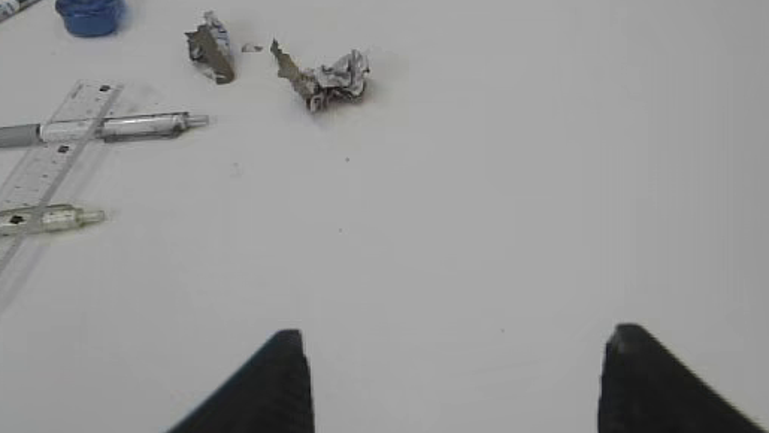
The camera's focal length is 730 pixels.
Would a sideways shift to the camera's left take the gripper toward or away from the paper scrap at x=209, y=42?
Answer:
Toward
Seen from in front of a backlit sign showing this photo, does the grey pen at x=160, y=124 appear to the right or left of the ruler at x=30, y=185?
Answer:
Right
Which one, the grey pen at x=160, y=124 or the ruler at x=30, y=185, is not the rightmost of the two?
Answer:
The ruler
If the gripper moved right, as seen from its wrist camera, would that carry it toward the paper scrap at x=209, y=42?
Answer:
No
